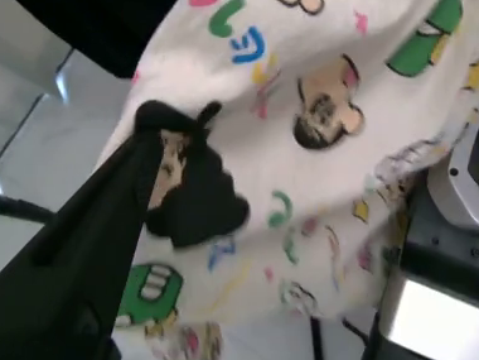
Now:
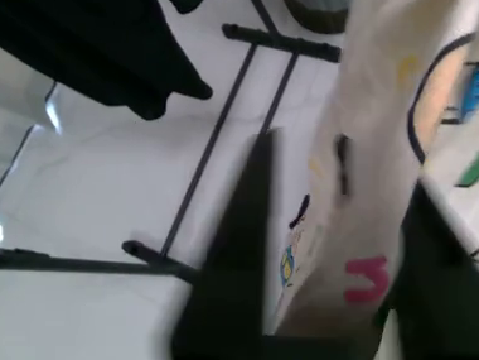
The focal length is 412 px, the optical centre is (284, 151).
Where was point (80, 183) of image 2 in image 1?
[82, 154]
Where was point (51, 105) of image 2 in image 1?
[61, 76]
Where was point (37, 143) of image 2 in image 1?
[44, 112]
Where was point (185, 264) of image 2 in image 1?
hidden
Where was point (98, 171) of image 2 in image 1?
[102, 143]
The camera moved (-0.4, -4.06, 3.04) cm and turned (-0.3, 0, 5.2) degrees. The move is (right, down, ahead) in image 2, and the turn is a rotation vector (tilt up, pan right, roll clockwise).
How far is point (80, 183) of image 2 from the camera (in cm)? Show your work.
In image 1: (82, 154)
Lens distortion: small
Corrected for the turn = (82, 154) rotated by (0.3, 0, -5.2) degrees = (83, 170)
Parallax in y = 170 - 183 = -13 px
Pixels from centre = 170 - 151 = 19 px
Depth = (focal length * move down - pixels from centre * move ahead) / parallax = (412 * (-4.06) - 19 * 3.04) / (-13) = (-1672.72 - 57.76) / (-13) = -1730.48 / (-13) = 133.1 cm
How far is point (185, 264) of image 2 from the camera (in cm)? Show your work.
In image 1: hidden, so can't triangulate
Depth by eye ≈ 112.4 cm
